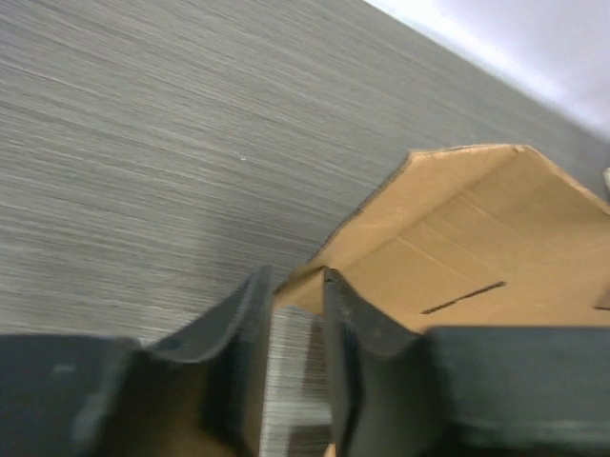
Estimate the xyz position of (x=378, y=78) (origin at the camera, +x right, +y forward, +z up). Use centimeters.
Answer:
(7.2, 36.7, 15.0)

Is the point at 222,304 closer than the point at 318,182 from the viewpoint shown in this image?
Yes

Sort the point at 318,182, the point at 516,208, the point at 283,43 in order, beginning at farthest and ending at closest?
the point at 283,43 > the point at 318,182 > the point at 516,208

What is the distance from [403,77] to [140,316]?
332mm

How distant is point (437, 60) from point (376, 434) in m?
0.444

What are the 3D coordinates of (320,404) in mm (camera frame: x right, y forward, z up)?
(10, 253, -118)

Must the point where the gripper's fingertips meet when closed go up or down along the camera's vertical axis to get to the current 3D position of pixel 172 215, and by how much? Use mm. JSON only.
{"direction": "up", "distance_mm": 28}

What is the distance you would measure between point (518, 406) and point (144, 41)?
31.0cm

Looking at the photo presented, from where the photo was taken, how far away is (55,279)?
0.205 m

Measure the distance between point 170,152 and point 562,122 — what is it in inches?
20.82

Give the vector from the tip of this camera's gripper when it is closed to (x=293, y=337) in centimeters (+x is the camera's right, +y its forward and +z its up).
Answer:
(-0.5, 10.8, -5.5)

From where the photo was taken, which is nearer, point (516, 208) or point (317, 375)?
point (516, 208)

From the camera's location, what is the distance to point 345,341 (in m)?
0.079

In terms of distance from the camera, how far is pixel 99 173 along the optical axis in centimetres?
23.0

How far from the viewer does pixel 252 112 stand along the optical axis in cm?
29.1

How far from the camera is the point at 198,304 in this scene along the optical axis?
236 millimetres

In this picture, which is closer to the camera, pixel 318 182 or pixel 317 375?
pixel 317 375

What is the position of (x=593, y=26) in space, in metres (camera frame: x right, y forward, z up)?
(0.332, 0.428, 0.236)

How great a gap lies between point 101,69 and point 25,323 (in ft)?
0.541

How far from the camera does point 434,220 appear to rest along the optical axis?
16.0 centimetres

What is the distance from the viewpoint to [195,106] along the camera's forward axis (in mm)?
271

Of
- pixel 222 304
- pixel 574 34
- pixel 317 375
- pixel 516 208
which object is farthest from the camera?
pixel 574 34

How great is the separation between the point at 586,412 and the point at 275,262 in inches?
9.49

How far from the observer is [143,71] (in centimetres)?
26.0

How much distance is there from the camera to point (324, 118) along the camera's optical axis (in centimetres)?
32.2

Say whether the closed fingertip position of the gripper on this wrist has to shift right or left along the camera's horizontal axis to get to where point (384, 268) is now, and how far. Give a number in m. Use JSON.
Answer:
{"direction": "right", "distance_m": 0.042}

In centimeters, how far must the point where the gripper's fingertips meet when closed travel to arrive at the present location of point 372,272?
5.5
